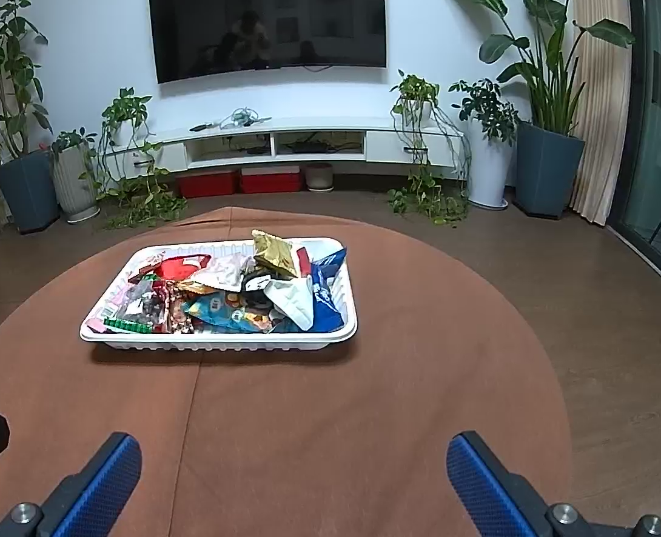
### For this image, is the camera closer to the round brown table at <292, 423> or not, when compared with the white tray at <219, 339>? Return a boolean.
true

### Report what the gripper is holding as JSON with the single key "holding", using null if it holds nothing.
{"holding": null}

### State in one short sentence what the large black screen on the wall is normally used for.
It is normally used for watching shows, films or other video.

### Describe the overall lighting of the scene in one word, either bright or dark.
bright

